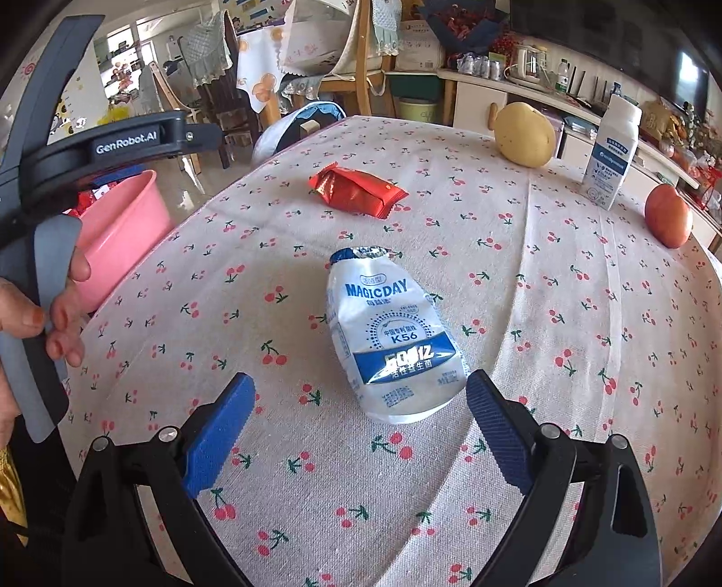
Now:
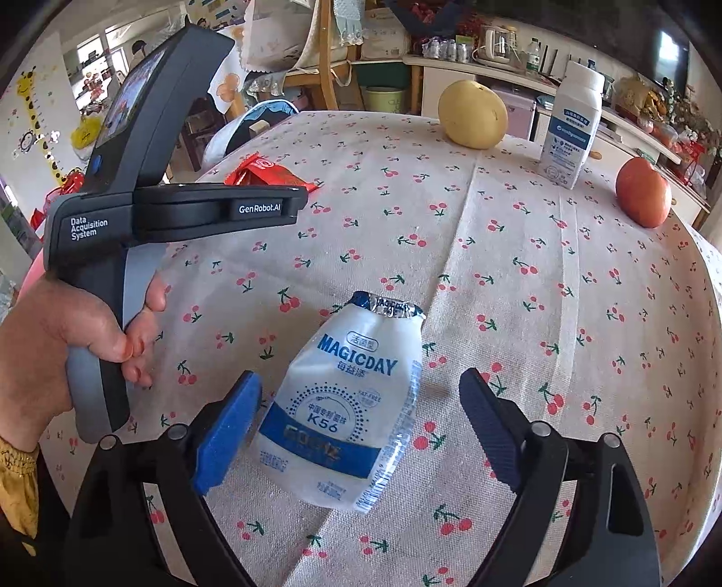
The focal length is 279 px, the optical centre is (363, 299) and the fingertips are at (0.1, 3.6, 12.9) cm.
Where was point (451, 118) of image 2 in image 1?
[508, 137]
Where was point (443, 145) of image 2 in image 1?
[498, 160]
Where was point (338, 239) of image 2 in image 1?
[424, 236]
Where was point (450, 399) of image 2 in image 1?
[536, 378]
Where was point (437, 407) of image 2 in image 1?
[528, 383]
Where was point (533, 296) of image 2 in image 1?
[588, 298]
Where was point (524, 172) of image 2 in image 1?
[569, 191]
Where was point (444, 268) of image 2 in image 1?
[519, 269]
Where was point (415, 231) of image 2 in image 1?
[490, 235]
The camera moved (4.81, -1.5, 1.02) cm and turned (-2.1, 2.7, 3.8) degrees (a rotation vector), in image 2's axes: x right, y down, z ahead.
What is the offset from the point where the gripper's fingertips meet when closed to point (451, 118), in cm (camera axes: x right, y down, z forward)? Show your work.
In image 1: (508, 137)
Lens distortion: too large to triangulate
Estimated depth ≈ 23.7 cm
Right of the camera ≈ 9.4 cm
Down from the camera ≈ -19.0 cm
Offset = (right, down, depth) − fingertips = (9.4, -19.0, 23.7) − (0.1, 3.6, 12.9) = (9.3, -22.6, 10.8) cm
Between the fingers? no
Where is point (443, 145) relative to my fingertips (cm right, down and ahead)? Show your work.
In image 1: (498, 160)
Lens distortion: too large to triangulate
Estimated depth ≈ 26.3 cm
Right of the camera ≈ 8.9 cm
Down from the camera ≈ -16.9 cm
Offset = (right, down, depth) − fingertips = (8.9, -16.9, 26.3) − (0.1, 3.6, 12.9) = (8.8, -20.5, 13.4) cm
Between the fingers? no
